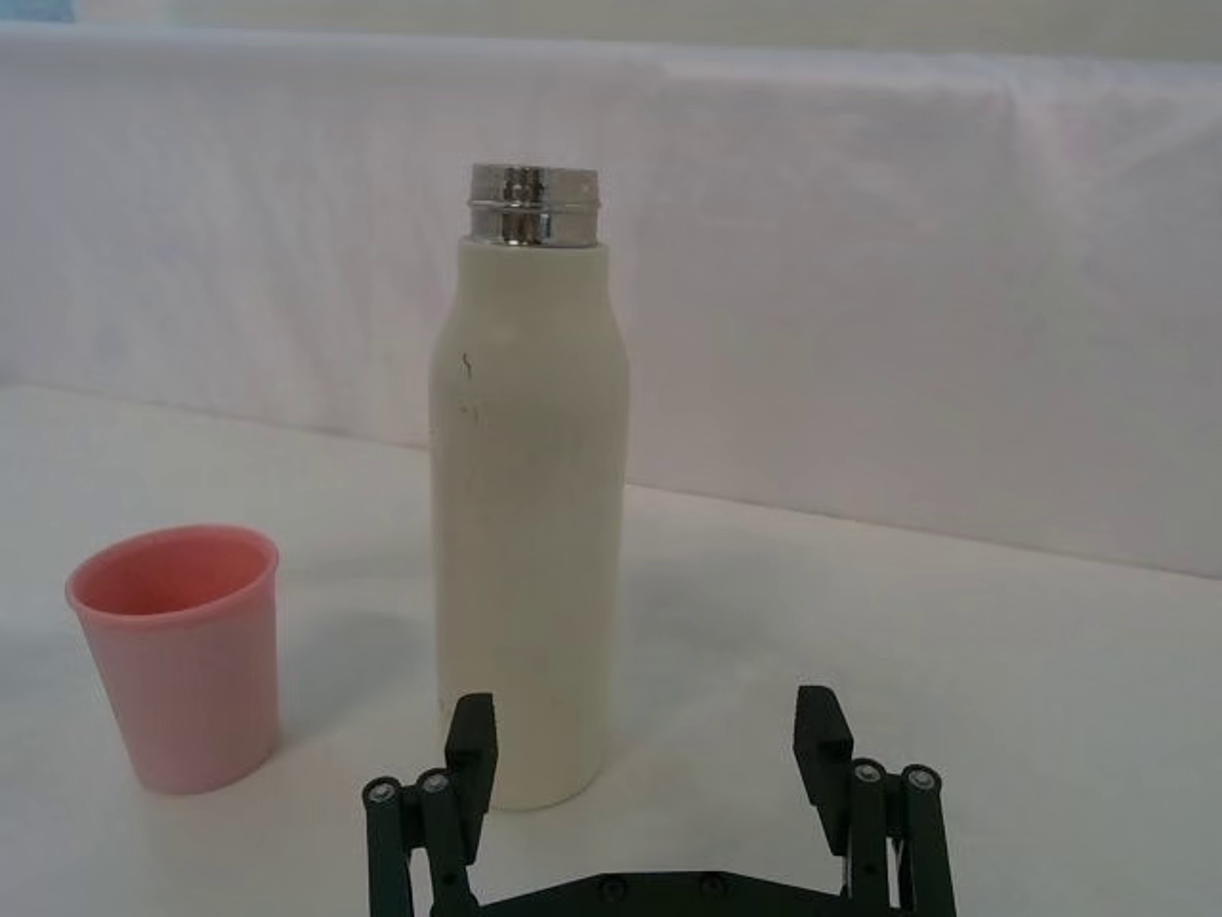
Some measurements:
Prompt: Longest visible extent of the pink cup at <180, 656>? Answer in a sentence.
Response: Measured along its longest side, the pink cup at <180, 656> is about 100 millimetres.

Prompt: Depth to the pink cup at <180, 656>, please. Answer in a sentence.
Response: The range from the camera to the pink cup at <180, 656> is 250 millimetres.

